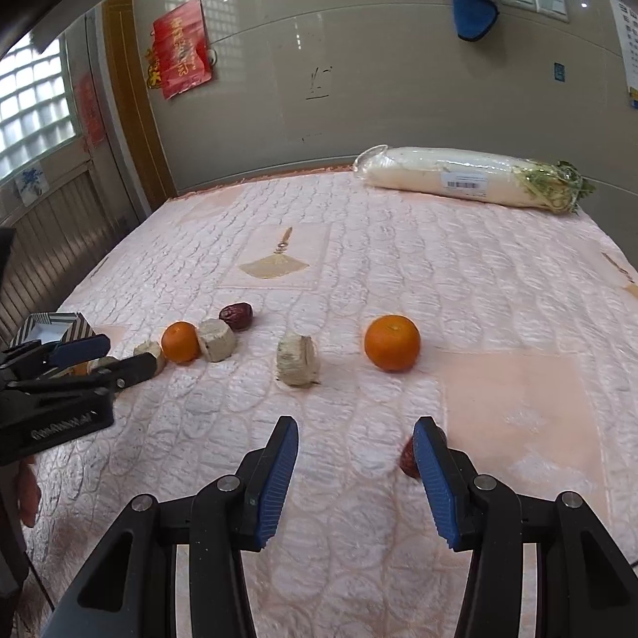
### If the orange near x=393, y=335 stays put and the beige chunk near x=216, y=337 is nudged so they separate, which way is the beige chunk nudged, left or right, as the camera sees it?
left

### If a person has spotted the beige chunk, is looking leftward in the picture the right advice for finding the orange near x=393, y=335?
no

